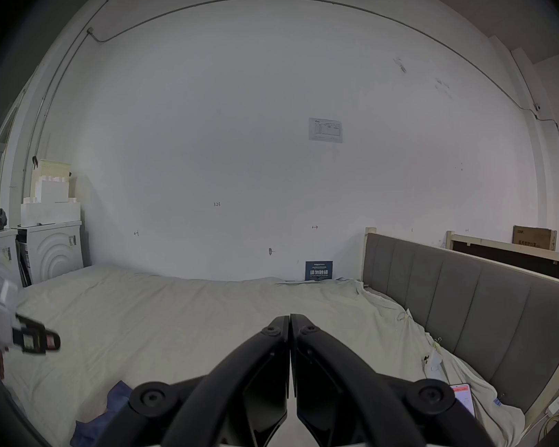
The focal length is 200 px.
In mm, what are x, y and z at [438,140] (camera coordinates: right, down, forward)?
(1281, -707, 1156)

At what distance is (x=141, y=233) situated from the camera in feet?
3.837

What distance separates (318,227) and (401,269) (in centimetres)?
58.2

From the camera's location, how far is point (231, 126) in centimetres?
114.9

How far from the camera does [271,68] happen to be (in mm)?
1124

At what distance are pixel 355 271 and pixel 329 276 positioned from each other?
0.179m

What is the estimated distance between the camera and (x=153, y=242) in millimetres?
1173

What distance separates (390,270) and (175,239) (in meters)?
1.257

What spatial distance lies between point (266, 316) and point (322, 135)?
1080 mm

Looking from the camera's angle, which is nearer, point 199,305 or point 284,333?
point 284,333

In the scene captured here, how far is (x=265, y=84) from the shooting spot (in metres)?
1.132

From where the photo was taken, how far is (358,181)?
3.857ft

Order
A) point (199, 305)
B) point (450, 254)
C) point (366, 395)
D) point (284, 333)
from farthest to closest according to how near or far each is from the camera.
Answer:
point (199, 305) → point (450, 254) → point (284, 333) → point (366, 395)

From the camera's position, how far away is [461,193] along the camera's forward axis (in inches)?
46.75

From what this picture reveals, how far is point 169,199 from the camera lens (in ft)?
3.823

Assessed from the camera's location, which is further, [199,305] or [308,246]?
[308,246]

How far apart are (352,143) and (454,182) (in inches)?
39.57

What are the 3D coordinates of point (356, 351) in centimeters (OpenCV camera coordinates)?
(21.9, 37.2, 45.7)

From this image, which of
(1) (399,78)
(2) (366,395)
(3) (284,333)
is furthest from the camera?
(1) (399,78)

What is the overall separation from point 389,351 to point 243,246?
0.960 meters

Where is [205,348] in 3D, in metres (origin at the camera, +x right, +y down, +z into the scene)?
(-0.229, 0.369, 0.481)

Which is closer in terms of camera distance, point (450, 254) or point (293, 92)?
point (450, 254)

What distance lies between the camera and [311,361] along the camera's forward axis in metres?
0.068
